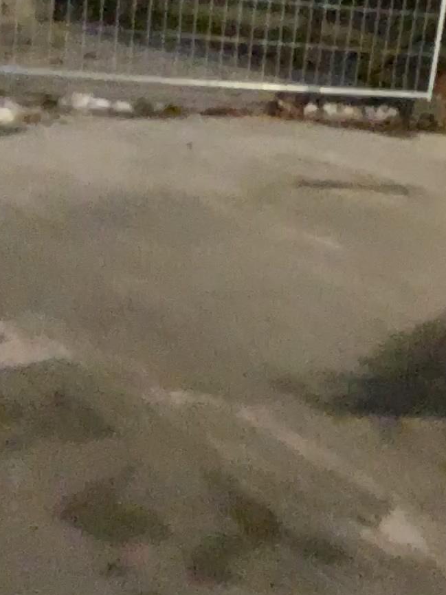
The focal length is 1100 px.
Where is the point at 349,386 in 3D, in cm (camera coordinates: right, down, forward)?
(39, 27, 345)

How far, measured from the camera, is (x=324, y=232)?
474 cm

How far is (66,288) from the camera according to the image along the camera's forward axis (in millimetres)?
4129

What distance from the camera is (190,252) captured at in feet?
14.7

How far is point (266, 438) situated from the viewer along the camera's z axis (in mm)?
3131

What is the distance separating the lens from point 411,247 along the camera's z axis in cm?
462

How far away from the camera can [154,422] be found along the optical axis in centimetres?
321

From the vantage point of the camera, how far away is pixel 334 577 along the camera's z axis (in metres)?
2.53

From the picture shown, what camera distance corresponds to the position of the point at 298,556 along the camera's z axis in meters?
2.59

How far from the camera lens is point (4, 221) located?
15.3 feet
